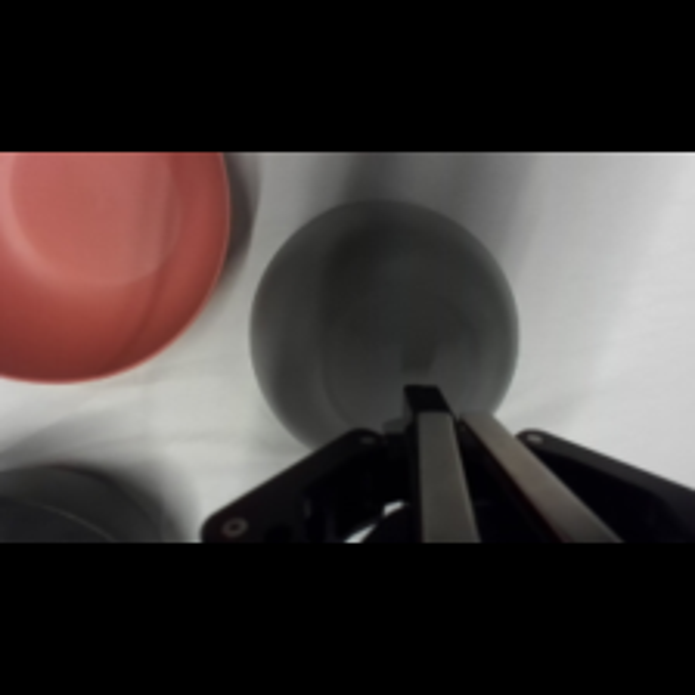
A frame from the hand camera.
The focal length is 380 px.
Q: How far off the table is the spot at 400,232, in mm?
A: 45
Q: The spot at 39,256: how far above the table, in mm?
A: 0
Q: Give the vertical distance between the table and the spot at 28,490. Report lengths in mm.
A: 44
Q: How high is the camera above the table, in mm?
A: 243
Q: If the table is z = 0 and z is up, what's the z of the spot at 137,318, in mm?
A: 16
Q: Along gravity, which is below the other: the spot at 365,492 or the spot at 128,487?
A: spot at 128,487
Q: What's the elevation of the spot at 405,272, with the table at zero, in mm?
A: 57
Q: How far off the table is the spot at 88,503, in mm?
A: 42
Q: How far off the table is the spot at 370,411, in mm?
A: 68
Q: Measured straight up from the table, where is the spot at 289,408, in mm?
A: 44
